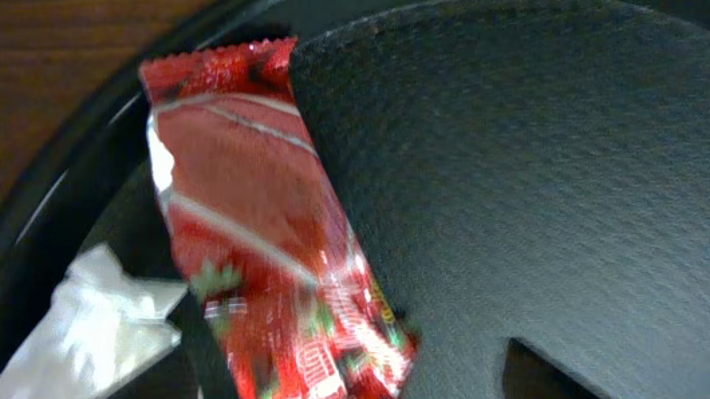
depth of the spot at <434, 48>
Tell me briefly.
Somewhere near 13.5cm.
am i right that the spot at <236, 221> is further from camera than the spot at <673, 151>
Nope.
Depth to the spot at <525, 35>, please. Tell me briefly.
Its depth is about 13.7cm.
